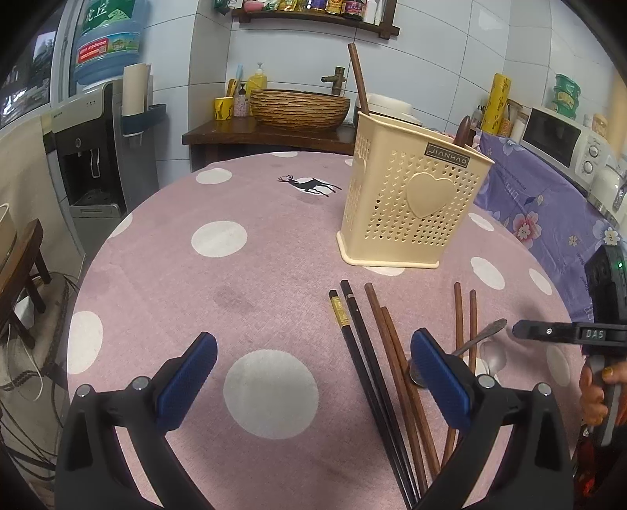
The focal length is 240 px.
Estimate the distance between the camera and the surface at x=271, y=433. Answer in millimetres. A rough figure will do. Approximately 129 mm.
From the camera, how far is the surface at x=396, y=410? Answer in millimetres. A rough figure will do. About 150 mm.
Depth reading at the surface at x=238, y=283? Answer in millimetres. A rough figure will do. Around 223 mm.
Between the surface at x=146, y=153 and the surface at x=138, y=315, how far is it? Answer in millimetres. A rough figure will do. Close to 821 mm.
